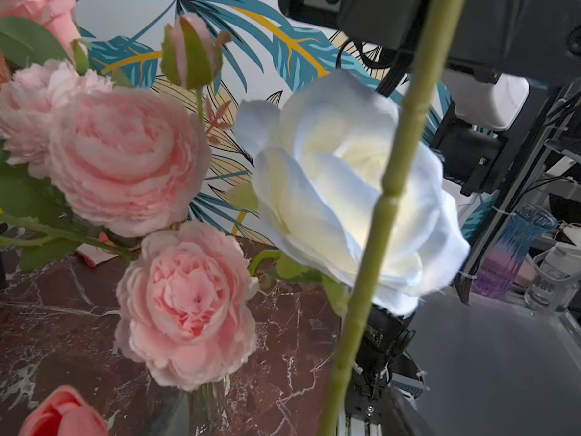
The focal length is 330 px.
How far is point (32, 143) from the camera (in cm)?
18.9
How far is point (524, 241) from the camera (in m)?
0.755
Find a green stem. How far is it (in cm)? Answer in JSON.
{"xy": [23, 222], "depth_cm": 21.0}
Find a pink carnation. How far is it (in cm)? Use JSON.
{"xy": [187, 287], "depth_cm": 16.0}
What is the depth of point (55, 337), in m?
0.517
